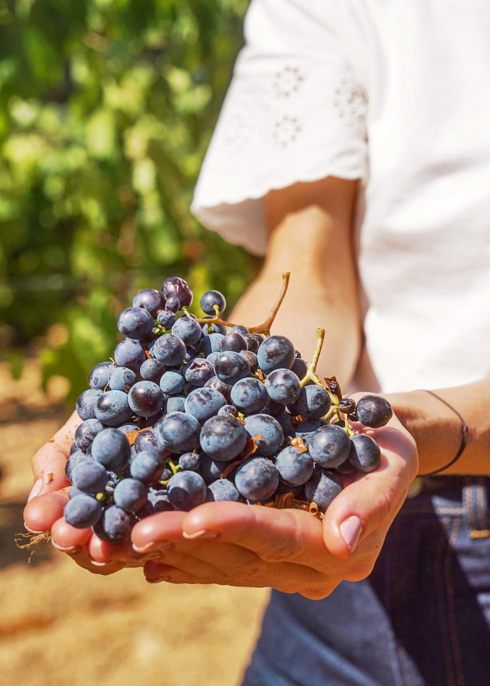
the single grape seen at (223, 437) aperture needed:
21 millimeters
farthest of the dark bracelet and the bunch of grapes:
the dark bracelet
